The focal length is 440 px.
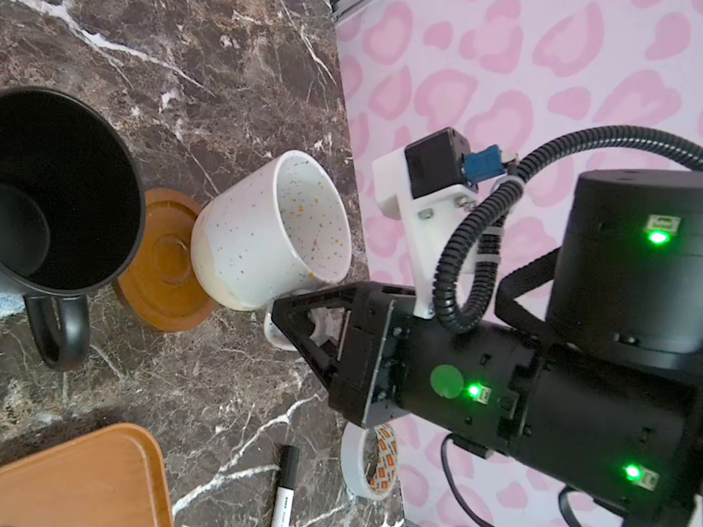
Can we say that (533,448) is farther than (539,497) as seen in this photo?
No

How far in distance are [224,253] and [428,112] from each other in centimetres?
43.4

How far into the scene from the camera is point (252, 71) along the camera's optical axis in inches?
18.55

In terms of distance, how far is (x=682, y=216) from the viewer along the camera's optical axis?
179 mm

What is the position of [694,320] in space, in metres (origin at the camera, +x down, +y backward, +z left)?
(0.020, -0.186, -0.110)

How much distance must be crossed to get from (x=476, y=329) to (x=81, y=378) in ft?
0.814

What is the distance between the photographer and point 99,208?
0.229 m

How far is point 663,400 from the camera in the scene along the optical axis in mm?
200

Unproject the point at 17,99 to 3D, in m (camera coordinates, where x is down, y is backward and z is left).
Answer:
(-0.070, -0.173, 0.148)

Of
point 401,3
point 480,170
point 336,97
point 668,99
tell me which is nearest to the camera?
point 480,170

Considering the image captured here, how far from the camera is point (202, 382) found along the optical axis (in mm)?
358

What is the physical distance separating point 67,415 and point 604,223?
0.992ft

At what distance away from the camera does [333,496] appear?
0.489m

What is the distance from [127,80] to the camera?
337 mm

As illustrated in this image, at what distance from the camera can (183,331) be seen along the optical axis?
0.349 m

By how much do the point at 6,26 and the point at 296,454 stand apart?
410mm

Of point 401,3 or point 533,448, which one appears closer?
point 533,448

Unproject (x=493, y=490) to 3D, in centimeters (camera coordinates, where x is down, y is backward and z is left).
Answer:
(28.2, -63.8, -17.7)

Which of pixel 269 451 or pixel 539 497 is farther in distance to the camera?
pixel 539 497

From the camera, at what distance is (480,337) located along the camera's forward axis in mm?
233

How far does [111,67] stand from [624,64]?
501 millimetres

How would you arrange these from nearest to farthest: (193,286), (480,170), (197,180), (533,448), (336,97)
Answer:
1. (533,448)
2. (480,170)
3. (193,286)
4. (197,180)
5. (336,97)

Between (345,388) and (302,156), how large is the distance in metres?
0.152
